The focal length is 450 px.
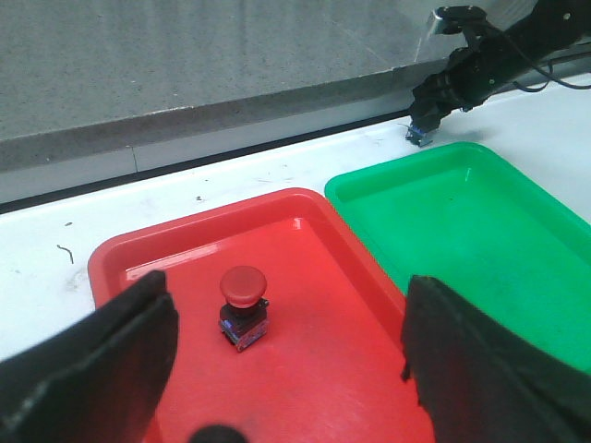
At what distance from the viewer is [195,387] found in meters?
0.381

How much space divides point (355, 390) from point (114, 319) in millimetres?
345

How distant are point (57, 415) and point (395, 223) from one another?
1.652 ft

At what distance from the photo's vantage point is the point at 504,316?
1.490 feet

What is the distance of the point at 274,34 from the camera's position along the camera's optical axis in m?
0.712

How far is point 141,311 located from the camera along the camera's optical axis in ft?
0.296

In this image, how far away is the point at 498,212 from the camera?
0.569 metres

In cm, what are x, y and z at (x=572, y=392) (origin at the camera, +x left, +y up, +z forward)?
(-4.0, -2.8, 6.6)

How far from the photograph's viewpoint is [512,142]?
0.694 metres

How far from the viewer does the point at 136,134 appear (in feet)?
1.742

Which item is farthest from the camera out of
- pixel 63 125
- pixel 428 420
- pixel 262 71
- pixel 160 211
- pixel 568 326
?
pixel 262 71

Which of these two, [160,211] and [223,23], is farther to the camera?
[223,23]

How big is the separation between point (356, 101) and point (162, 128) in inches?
11.34

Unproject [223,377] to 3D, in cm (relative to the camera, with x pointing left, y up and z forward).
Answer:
(6.2, -15.0, 38.8)

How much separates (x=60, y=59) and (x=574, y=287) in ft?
2.229

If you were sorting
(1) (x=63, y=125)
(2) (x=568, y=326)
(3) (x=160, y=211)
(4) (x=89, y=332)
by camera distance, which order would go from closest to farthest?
(4) (x=89, y=332) → (2) (x=568, y=326) → (1) (x=63, y=125) → (3) (x=160, y=211)

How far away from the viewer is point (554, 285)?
19.17 inches

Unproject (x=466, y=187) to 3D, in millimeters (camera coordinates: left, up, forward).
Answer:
(-226, 18, 603)

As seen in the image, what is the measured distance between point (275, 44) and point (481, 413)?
26.18 inches

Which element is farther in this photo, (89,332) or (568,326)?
(568,326)

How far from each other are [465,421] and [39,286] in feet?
1.533

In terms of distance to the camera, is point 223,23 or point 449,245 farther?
point 223,23

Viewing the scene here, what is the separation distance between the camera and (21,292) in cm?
44.5
